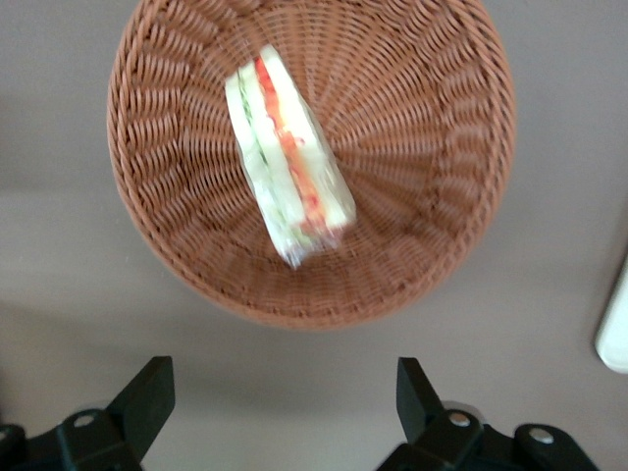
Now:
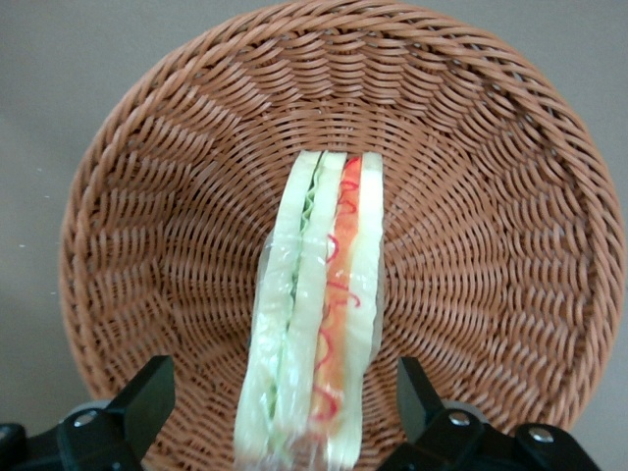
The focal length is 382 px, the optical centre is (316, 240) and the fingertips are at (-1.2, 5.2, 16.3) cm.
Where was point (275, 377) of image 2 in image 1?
[277, 206]
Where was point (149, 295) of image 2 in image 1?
[210, 235]
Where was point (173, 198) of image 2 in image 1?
[180, 168]
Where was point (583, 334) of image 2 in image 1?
[490, 124]
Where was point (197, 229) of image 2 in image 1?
[207, 177]
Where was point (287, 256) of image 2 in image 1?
[250, 144]
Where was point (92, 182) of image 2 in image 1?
[128, 185]
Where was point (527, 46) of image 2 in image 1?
out of view
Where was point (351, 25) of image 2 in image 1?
out of view
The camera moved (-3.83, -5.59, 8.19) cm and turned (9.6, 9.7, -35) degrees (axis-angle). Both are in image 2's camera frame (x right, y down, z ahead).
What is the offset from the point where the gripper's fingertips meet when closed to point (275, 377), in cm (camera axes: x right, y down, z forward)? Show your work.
Match in image 1: (277, 206)
Lens distortion: small
Without the rotation = (277, 206) rotated by (-9.6, -9.7, 35) degrees = (223, 230)
Disparity in y = 230 - 377 = -147 px
Pixels from centre = 230 - 240 = -10 px
Depth = (focal length * move down - pixels from centre * move ahead) / disparity = (382 * (-5.59) - (-10) * 8.19) / (-147) = (-2135.38 - (-81.9)) / (-147) = -2053.48 / (-147) = 14.0 cm
Right of the camera = (x - centre x) * depth / focal length = (275 - 316) * 14.0 / 382 = -1.5 cm
Down from the camera = (y - centre y) * depth / focal length = (377 - 240) * 14.0 / 382 = 5.0 cm
From the fingertips = (right, down, depth) - fingertips = (-1.5, 5.0, 14.0) - (-1.2, 5.2, 16.3) = (-0.3, -0.2, -2.3) cm
Between the fingers? yes
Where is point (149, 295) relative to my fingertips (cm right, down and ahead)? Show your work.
Match in image 1: (210, 235)
Lens distortion: small
Without the rotation = (210, 235) rotated by (-9.6, -9.7, 35) degrees = (145, 213)
Disparity in y = 213 - 295 = -82 px
Pixels from centre = 213 - 240 = -27 px
Depth = (focal length * move down - pixels from centre * move ahead) / disparity = (382 * (-5.59) - (-27) * 8.19) / (-82) = (-2135.38 - (-221.13)) / (-82) = -1914.25 / (-82) = 23.3 cm
Right of the camera = (x - centre x) * depth / focal length = (149 - 316) * 23.3 / 382 = -10.2 cm
Down from the camera = (y - centre y) * depth / focal length = (295 - 240) * 23.3 / 382 = 3.4 cm
From the fingertips = (right, down, depth) - fingertips = (-10.2, 3.4, 23.3) - (-1.2, 5.2, 16.3) = (-9.0, -1.8, 7.0) cm
Between the fingers? no
